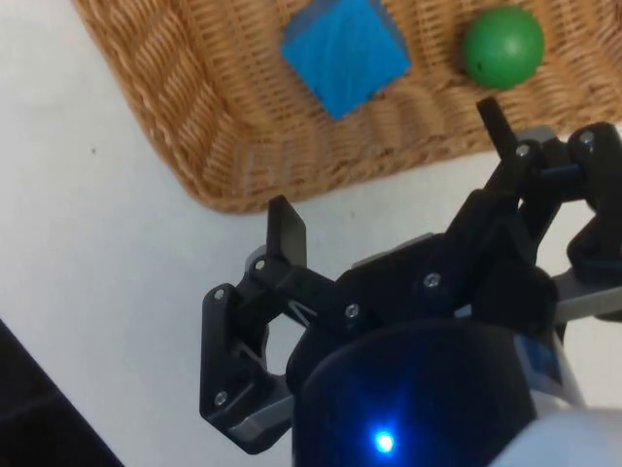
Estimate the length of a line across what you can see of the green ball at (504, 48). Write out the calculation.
Physical size: about 4.3 cm
Endpoints: (462, 48), (544, 48)
Size in the image = 544 - 462 = 82 px
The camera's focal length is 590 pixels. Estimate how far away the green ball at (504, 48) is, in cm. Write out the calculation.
Depth = focal length * physical size / size in the image = 590 * 4.3 / 82 = 30.9 cm
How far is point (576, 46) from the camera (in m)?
0.347
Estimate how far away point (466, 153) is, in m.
0.338
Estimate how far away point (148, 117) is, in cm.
33.5
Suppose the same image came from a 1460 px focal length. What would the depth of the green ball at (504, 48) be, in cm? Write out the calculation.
Depth = focal length * physical size / size in the image = 1460 * 4.3 / 82 = 76.6 cm
